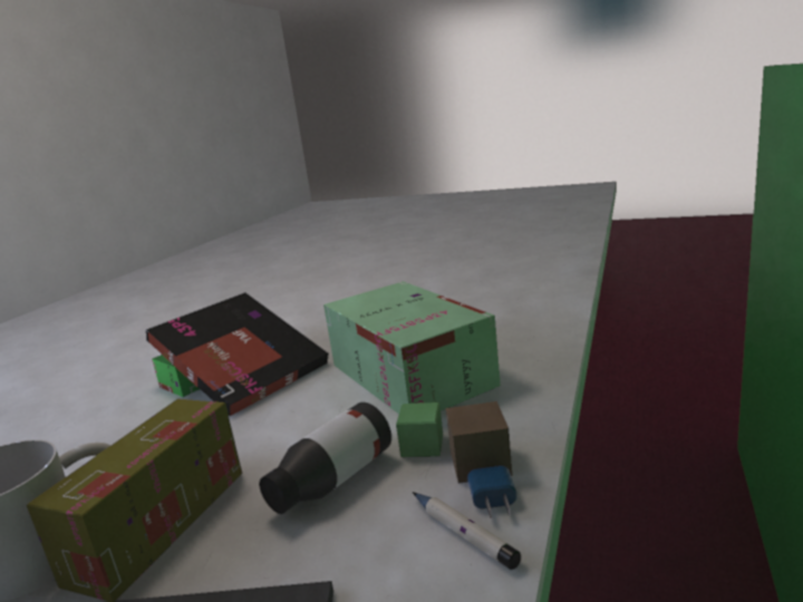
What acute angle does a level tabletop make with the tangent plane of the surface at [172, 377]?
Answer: ~89°
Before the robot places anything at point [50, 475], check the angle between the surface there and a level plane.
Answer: ~90°
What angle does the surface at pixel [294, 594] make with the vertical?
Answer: ~90°
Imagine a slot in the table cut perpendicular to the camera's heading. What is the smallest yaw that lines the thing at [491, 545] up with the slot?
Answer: ~51°
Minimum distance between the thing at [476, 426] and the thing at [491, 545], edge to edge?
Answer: ~0.03m
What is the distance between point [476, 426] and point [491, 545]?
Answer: ~0.09m
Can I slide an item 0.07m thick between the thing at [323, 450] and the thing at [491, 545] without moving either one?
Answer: No
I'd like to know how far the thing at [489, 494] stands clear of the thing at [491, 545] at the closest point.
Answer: ~0.01m
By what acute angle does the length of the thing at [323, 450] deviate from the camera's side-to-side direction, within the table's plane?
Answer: ~50°
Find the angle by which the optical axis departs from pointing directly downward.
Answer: ~72°
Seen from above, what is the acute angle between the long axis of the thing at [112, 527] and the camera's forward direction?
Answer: ~23°
